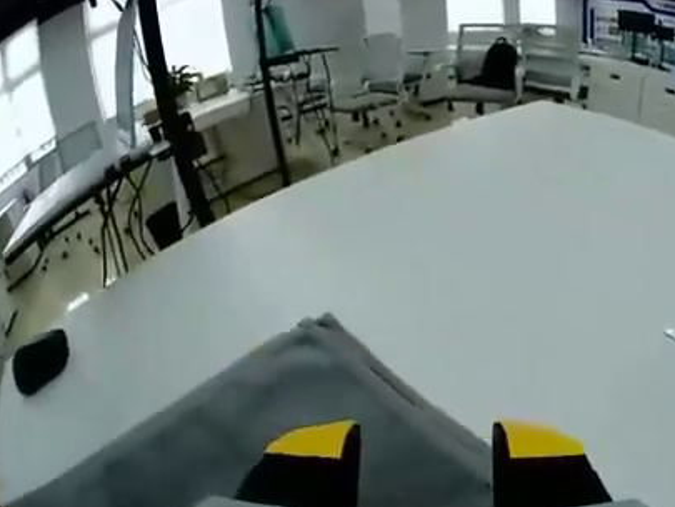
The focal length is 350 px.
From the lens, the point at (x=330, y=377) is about 21.2 centimetres away.
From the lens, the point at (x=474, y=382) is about 18.6 centimetres away.
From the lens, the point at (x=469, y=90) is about 215.0 centimetres away.
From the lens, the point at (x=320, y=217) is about 39.0 centimetres away.
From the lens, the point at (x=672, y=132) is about 134.9 centimetres away.
